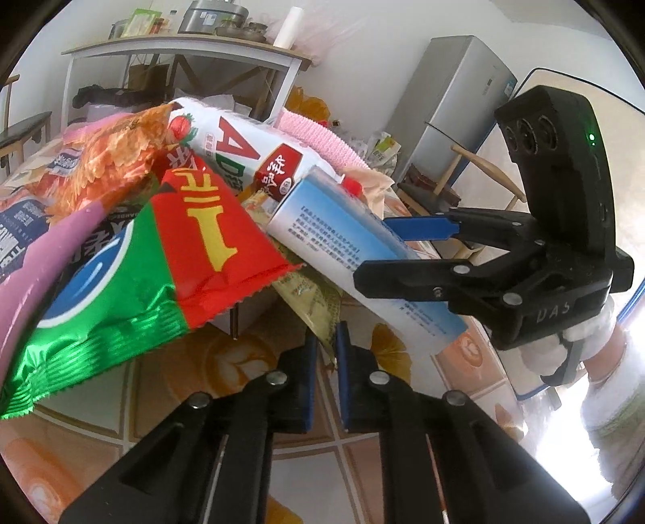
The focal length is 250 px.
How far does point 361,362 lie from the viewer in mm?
90

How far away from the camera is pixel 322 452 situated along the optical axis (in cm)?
9.7

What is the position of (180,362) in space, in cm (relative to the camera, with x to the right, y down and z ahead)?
(-7.2, 4.6, 10.4)

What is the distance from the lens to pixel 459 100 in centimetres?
124.6

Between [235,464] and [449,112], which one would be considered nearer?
[235,464]

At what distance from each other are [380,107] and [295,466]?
2359mm

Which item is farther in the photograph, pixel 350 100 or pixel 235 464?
pixel 350 100

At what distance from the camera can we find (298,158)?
17.5 centimetres

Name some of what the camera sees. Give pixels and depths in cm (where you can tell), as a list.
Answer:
- red-green snack bag (161, 258)
- yellowish wrapper (311, 300): 12.6 cm

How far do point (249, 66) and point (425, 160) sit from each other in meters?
1.48

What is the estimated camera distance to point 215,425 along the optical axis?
62 millimetres

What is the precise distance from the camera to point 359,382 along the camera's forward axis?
0.08 meters

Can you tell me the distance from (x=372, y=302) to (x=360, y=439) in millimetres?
77

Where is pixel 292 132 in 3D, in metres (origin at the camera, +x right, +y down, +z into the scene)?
(-0.027, -0.126, 0.199)

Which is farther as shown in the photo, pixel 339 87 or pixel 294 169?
pixel 339 87

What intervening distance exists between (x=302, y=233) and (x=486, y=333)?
0.800 feet

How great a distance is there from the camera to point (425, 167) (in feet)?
5.30

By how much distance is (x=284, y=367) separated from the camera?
9.0 centimetres
